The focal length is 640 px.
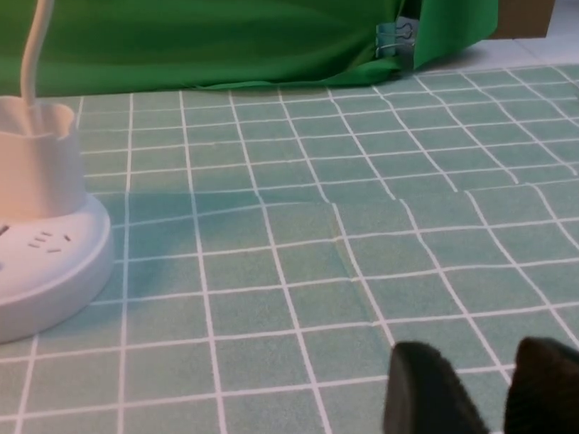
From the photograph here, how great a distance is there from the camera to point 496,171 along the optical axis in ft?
1.693

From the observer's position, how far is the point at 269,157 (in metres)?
0.527

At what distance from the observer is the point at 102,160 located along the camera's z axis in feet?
1.689

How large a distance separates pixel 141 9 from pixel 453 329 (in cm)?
41.7

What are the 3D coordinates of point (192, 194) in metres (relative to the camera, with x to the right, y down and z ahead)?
(-0.072, -0.017, 0.475)

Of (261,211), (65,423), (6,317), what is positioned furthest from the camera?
(261,211)

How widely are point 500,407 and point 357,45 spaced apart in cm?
41.8

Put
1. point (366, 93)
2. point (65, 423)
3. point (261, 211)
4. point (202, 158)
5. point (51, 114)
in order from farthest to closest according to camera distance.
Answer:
point (366, 93) > point (202, 158) > point (261, 211) > point (51, 114) > point (65, 423)

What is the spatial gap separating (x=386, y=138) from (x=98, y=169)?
0.242 m

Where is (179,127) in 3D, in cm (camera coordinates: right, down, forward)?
(-9.8, -8.0, 56.8)

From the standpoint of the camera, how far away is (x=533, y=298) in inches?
15.36

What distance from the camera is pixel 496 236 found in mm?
441

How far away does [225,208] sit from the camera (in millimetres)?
459

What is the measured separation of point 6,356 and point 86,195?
11.8cm

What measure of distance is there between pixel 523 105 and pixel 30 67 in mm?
447

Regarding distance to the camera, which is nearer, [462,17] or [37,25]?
[37,25]

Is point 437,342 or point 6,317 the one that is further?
point 437,342

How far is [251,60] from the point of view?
2.099ft

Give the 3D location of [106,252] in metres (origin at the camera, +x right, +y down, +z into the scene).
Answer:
(-0.110, 0.022, 0.382)

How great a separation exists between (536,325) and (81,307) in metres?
0.255

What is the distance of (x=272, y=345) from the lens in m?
0.349

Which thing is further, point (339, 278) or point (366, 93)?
point (366, 93)

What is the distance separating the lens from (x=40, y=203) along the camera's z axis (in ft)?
1.252
